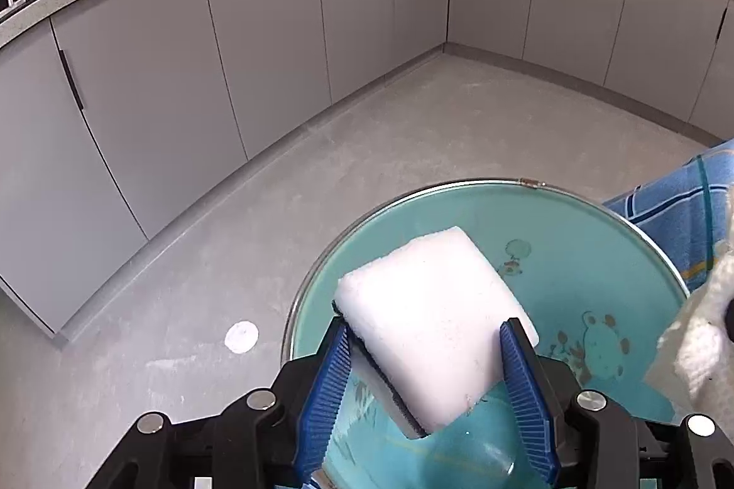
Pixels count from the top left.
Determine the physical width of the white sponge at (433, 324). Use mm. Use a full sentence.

The real-world width of the white sponge at (433, 324) is close to 56 mm.

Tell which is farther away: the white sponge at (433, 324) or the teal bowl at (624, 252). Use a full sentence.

Of the white sponge at (433, 324) and the teal bowl at (624, 252), the one farther from the camera is the teal bowl.

